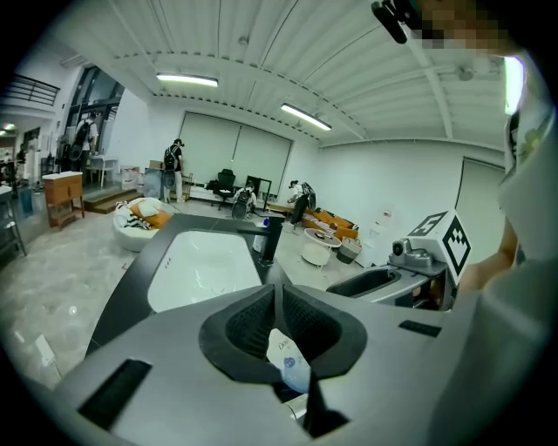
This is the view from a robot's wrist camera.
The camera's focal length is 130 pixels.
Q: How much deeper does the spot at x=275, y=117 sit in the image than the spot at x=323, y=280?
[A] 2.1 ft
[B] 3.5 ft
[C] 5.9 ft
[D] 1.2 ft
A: C
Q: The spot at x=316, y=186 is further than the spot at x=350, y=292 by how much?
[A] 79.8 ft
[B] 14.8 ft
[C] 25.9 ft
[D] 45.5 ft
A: B
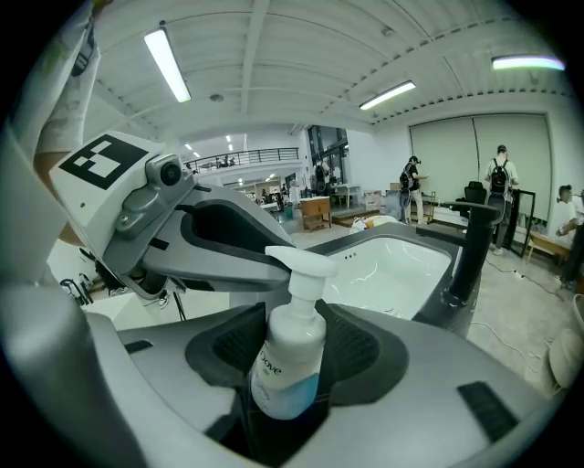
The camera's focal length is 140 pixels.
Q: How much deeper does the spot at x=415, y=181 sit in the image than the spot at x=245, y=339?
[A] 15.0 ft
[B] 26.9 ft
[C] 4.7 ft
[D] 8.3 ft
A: D
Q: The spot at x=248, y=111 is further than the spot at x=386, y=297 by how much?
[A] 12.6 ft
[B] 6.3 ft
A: B
